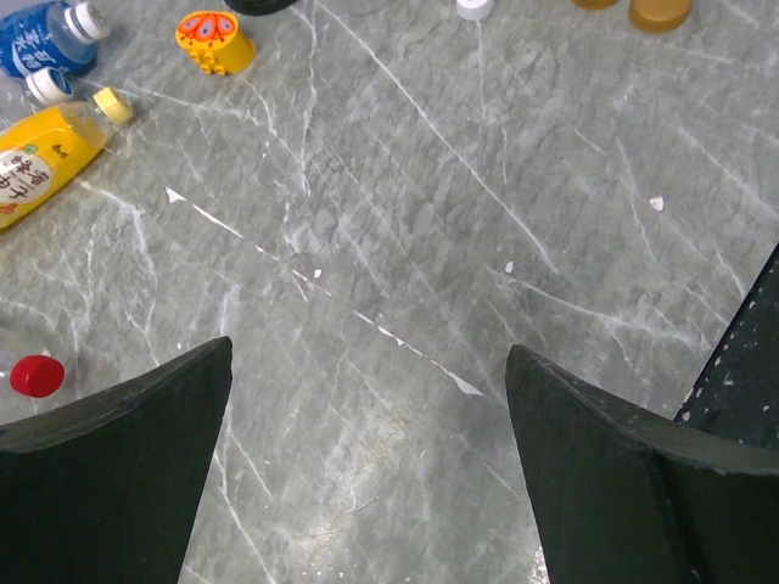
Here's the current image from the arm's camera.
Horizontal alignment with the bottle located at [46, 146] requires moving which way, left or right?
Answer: Should be left.
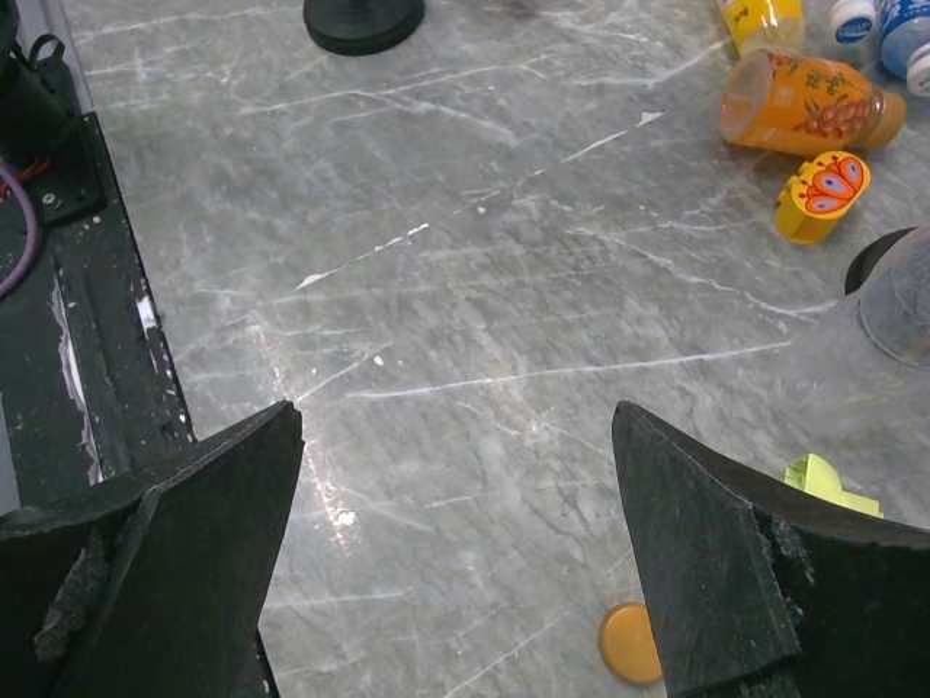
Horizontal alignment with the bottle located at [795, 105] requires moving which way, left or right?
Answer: Should be right.
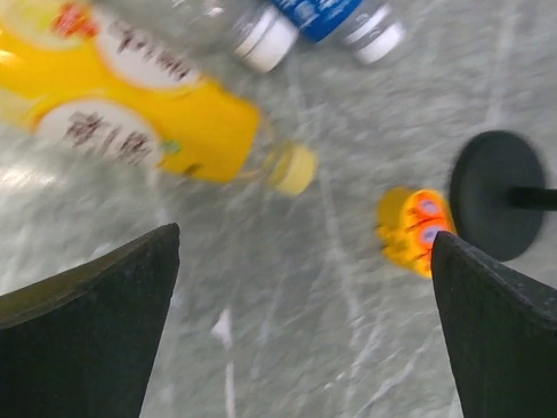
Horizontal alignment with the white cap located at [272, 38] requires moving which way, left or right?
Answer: Should be left.
